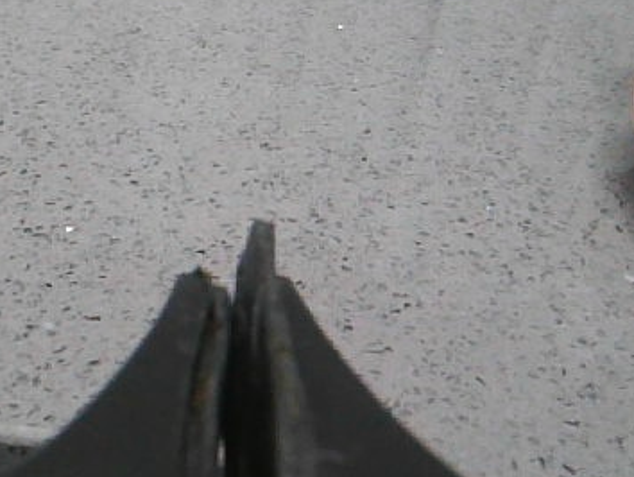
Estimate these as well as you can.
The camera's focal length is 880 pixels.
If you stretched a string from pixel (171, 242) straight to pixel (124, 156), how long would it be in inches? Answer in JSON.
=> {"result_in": 1.8}
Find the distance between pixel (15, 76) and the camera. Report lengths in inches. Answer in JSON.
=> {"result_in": 11.9}
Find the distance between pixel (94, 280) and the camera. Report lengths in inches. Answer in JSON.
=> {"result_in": 8.7}
